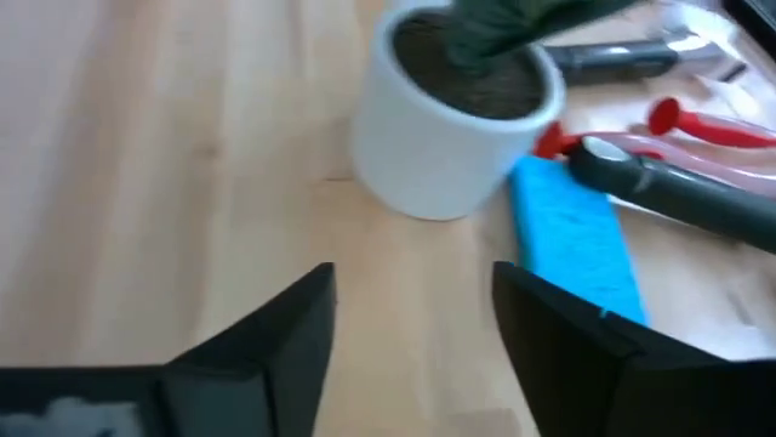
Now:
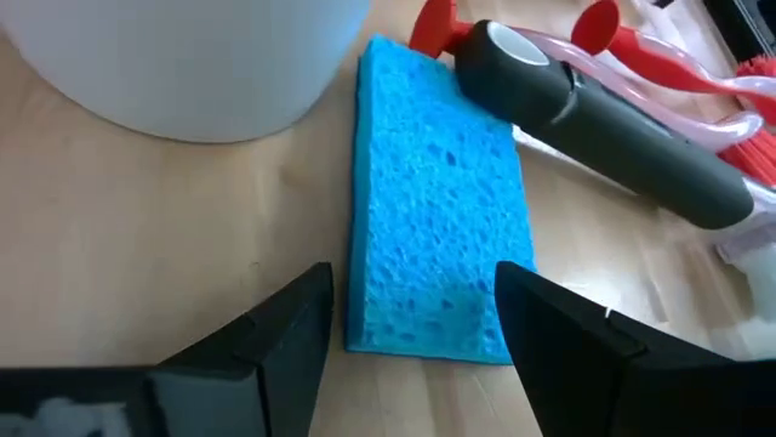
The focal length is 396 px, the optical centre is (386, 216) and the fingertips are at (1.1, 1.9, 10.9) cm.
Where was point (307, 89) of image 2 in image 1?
[481, 188]
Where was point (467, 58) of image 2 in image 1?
[576, 159]
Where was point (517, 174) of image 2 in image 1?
[616, 225]
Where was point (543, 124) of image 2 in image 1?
[630, 193]
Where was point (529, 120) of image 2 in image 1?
[620, 192]
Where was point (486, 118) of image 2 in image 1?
[592, 192]
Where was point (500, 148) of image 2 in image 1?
[602, 210]
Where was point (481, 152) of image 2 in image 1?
[591, 213]
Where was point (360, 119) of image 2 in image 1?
[519, 203]
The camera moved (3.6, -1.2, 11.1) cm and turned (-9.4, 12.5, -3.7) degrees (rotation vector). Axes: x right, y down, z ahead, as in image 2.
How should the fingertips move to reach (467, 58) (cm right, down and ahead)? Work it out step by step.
Match in image 1: (576, 159)
Lens distortion: small
Corrected for the turn = (576, 159) rotated by (9.4, -12.5, 3.7) degrees = (488, 107)
Disparity in y = 107 - 58 = 49 px
Pixels from centre = 107 - 216 = -109 px
Depth = (focal length × move down - pixels from centre × move ahead) / disparity = (396 × (-1.2) - (-109) × 11.1) / 49 = (-475.2 - (-1209.9)) / 49 = 734.7 / 49 = 15.0 cm
Right of the camera = (x - centre x) × depth / focal length = (467 - 386) × 15.0 / 396 = 3.1 cm
Down from the camera = (y - centre y) × depth / focal length = (58 - 216) × 15.0 / 396 = -6.0 cm
Offset = (right, down, depth) - fingertips = (3.1, -6.0, 15.0) - (1.1, 1.9, 10.9) = (2.0, -7.9, 4.1) cm
Would the fingertips close on that exact spot? no
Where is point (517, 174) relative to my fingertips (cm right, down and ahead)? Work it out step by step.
Match in image 1: (616, 225)
Lens distortion: small
Corrected for the turn = (616, 225) rotated by (9.4, -12.5, 3.7) degrees = (514, 173)
Disparity in x = 514 - 517 = -3 px, too small to triangulate
Estimated depth ≈ 14.1 cm
Right of the camera = (x - centre x) × depth / focal length = (517 - 386) × 14.1 / 396 = 4.7 cm
Down from the camera = (y - centre y) × depth / focal length = (174 - 216) × 14.1 / 396 = -1.5 cm
Offset = (right, down, depth) - fingertips = (4.7, -1.5, 14.1) - (1.1, 1.9, 10.9) = (3.6, -3.4, 3.2) cm
Would the fingertips close on that exact spot? no
